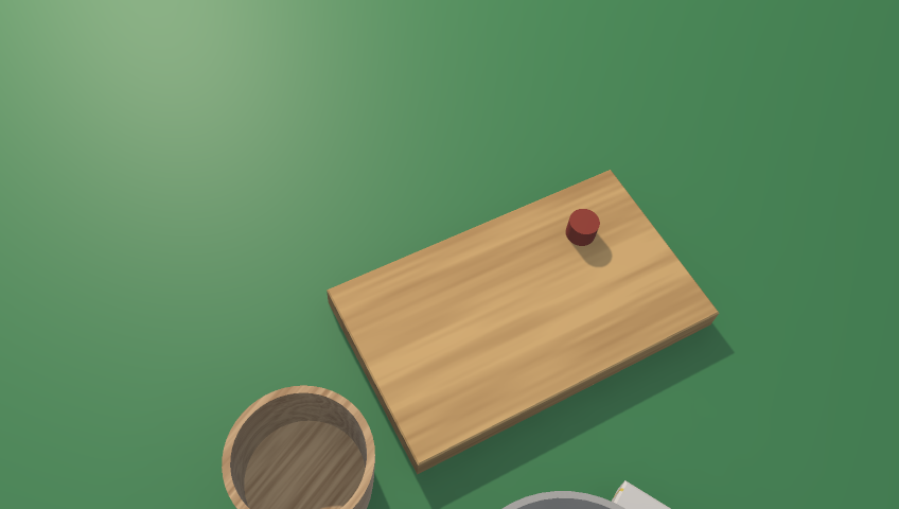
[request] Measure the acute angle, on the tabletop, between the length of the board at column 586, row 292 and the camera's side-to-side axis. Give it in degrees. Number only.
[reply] 28
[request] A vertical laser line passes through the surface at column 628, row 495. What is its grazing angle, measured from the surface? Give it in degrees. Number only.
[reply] 89
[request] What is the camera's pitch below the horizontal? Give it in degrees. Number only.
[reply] 59
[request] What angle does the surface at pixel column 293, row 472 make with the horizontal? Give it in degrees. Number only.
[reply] 0
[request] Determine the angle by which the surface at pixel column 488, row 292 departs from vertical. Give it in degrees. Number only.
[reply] 90
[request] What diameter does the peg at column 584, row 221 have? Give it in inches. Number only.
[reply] 0.4
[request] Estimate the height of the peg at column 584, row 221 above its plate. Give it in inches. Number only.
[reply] 0.3
